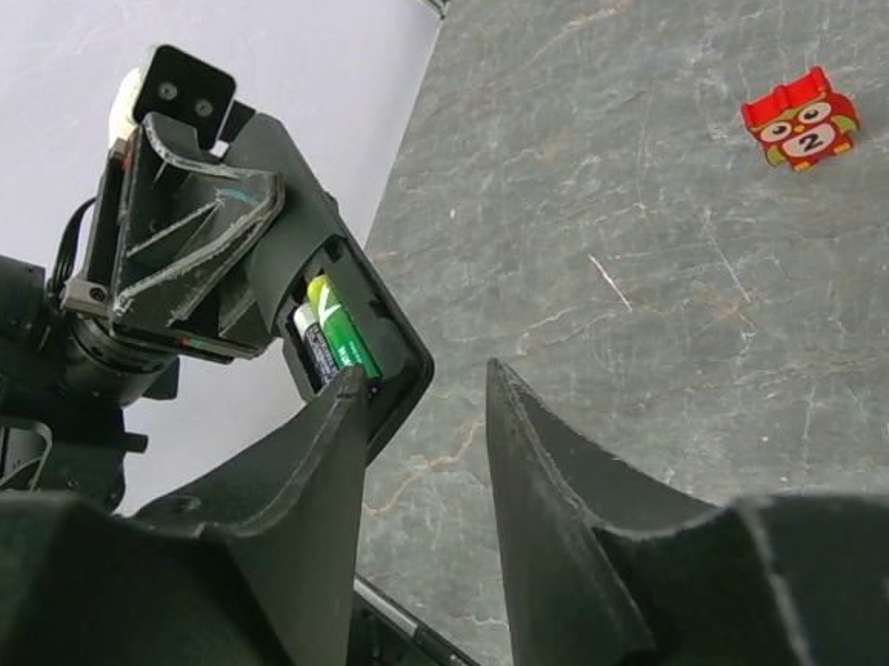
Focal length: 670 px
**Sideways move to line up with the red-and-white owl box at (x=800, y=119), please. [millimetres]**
228 mm right

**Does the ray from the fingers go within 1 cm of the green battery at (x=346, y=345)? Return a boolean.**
false

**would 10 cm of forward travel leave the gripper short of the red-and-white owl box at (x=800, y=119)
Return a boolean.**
true

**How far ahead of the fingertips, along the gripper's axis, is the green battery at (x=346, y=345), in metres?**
approximately 0.014 m

